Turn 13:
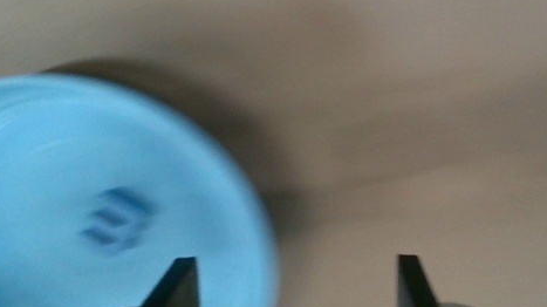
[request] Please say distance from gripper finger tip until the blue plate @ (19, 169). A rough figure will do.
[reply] The straight-line distance between the gripper tips and the blue plate @ (19, 169) is 0.17 metres.
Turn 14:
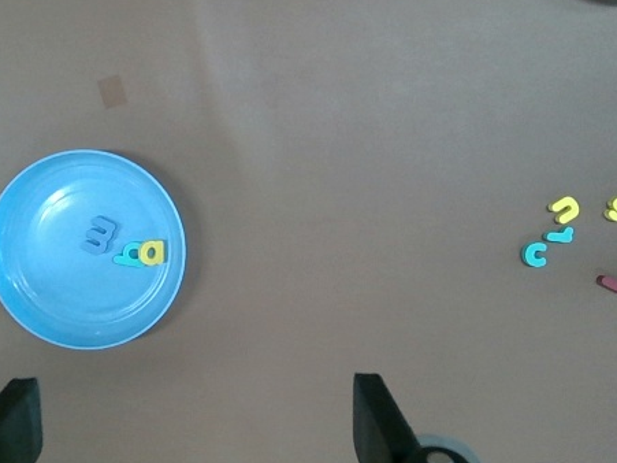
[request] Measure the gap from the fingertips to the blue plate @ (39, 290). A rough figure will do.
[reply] From the end effector fingertips to the blue plate @ (39, 290) it is 0.42 metres.
